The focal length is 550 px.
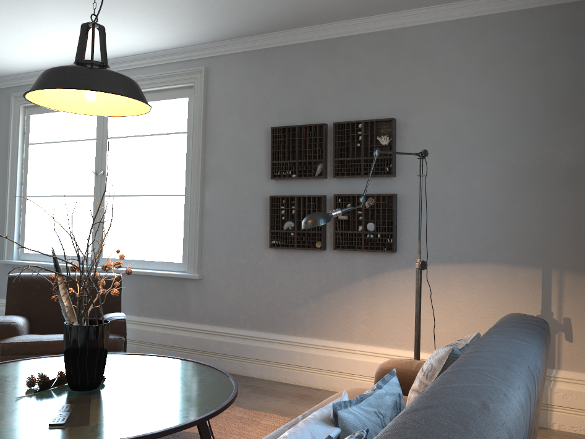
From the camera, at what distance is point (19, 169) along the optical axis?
19.3ft

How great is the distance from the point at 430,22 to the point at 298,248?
6.19ft

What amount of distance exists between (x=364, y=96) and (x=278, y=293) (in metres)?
1.65

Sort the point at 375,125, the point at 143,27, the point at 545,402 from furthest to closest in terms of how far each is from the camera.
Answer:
the point at 143,27 → the point at 375,125 → the point at 545,402

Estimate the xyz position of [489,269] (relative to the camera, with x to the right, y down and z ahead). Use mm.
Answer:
(1293, 327, 3590)

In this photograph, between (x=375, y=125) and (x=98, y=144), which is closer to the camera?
(x=375, y=125)

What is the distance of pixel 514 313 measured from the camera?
94.8 inches

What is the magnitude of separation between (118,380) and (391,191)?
7.54ft

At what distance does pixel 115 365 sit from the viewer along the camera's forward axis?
105 inches

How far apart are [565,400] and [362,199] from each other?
1.82 metres

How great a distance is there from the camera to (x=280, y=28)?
4259mm

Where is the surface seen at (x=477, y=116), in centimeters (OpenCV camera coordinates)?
(124, -69, 366)

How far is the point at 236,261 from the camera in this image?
4.52m

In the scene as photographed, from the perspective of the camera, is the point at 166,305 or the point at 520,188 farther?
the point at 166,305

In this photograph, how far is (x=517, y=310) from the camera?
3501mm

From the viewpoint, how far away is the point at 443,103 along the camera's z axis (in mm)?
3770

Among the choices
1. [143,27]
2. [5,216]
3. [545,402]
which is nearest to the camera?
[545,402]

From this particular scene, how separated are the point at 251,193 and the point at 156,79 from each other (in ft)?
4.83

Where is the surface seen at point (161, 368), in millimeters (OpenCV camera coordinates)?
(-625, 710, 2620)

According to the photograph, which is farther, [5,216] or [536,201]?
[5,216]

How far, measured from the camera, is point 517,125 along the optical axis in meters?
3.54

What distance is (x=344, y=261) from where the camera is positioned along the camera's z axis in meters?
4.07

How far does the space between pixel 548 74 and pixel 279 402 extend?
9.10 feet
